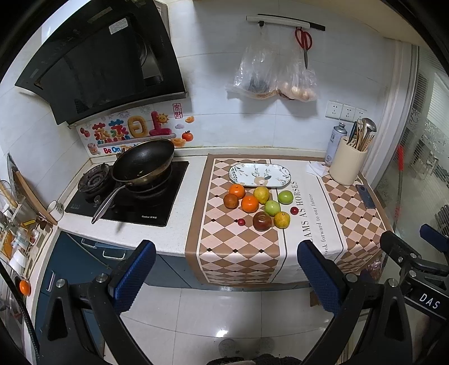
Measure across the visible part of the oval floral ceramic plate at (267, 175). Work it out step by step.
Actual span ≈ 28.1 cm
Opposite edges: (229, 173), (290, 176)
Span in the image = √((290 − 229)² + (176 − 173)²) = 61 px
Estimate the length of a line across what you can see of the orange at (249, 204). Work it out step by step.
Actual span ≈ 6.4 cm
Opposite edges: (241, 204), (258, 204)
Span in the image = 258 − 241 = 17 px
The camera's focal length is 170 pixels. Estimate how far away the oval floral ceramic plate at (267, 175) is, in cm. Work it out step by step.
Distance = focal length × actual span / span in the image = 170 × 28.1 / 61 = 78.3 cm
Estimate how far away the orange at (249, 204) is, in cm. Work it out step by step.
Distance = focal length × actual span / span in the image = 170 × 6.4 / 17 = 64.0 cm
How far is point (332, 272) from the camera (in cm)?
7.2
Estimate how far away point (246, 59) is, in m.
0.48
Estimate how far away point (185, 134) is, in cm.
84.9
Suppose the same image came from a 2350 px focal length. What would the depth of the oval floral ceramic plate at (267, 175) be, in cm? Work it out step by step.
Distance = focal length × actual span / span in the image = 2350 × 28.1 / 61 = 1082.5 cm
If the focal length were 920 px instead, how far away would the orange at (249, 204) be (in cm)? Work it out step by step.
Distance = focal length × actual span / span in the image = 920 × 6.4 / 17 = 346.4 cm
